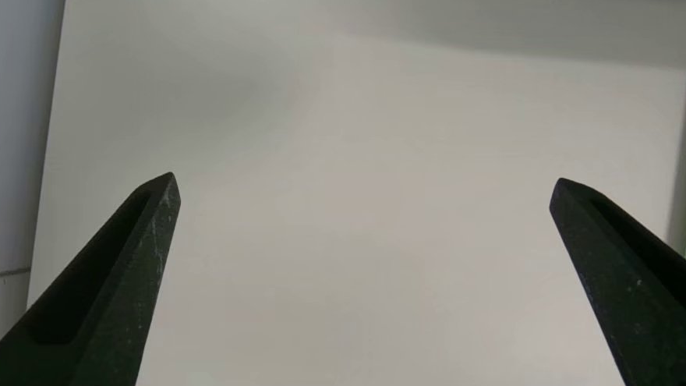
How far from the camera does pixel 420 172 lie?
332 mm

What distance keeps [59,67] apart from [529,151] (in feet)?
1.07

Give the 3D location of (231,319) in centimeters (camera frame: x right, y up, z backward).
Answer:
(-7.5, -8.5, -33.3)

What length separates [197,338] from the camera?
0.33 meters

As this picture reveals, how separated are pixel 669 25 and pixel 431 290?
0.23 meters

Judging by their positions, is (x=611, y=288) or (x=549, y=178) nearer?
(x=611, y=288)

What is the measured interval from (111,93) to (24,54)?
61 millimetres

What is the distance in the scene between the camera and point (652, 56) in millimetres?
328

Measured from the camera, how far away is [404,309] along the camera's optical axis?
329 mm

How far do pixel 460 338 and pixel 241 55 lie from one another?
0.779 feet

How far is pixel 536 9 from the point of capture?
0.33 m

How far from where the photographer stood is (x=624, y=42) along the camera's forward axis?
1.081 ft

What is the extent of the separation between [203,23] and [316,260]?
0.587ft

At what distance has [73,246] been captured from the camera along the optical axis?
0.34 meters

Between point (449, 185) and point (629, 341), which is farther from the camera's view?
point (449, 185)

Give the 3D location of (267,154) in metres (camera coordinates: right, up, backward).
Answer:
(-0.051, 0.026, -0.337)

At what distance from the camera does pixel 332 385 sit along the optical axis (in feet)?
1.08

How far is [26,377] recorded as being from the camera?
6.6 centimetres

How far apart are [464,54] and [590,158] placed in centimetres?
10.5

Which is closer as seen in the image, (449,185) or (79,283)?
(79,283)

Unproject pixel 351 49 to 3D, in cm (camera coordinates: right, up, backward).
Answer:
(0.6, 9.5, -33.7)
